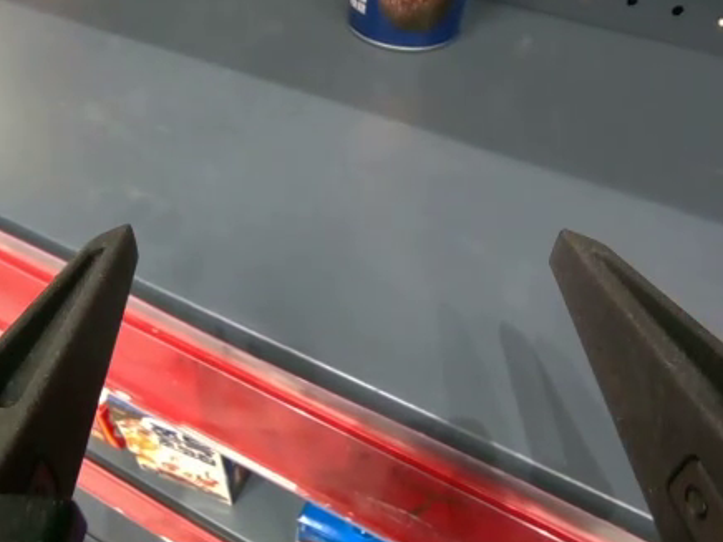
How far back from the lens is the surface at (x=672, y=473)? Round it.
around 9 centimeters
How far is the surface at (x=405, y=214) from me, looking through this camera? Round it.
around 20 centimeters
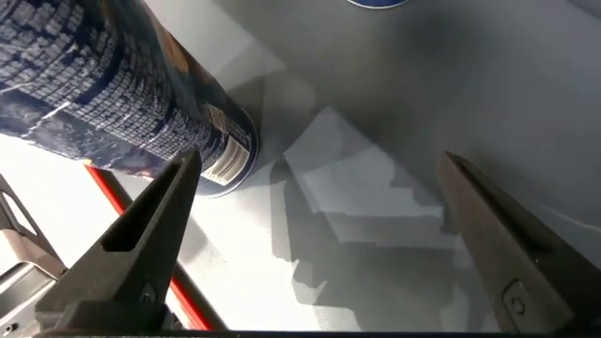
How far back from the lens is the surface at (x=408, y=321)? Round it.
around 17 centimeters
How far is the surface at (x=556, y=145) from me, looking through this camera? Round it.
around 18 centimeters
